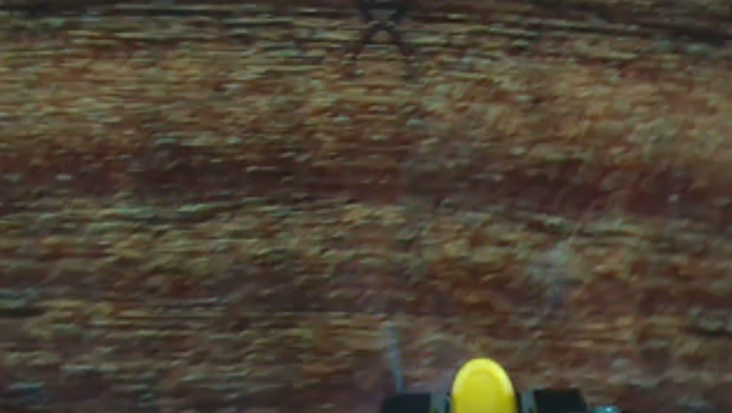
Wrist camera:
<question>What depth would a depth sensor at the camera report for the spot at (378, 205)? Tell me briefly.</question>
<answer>About 328 mm from the camera.</answer>
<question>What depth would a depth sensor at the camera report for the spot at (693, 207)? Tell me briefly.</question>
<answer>About 321 mm from the camera.</answer>
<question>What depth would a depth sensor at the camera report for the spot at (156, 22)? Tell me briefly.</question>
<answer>About 327 mm from the camera.</answer>
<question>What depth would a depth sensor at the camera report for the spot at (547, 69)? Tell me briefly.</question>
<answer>About 320 mm from the camera.</answer>
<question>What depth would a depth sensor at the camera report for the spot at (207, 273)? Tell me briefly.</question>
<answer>About 334 mm from the camera.</answer>
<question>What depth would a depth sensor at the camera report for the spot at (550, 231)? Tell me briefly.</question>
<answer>About 325 mm from the camera.</answer>
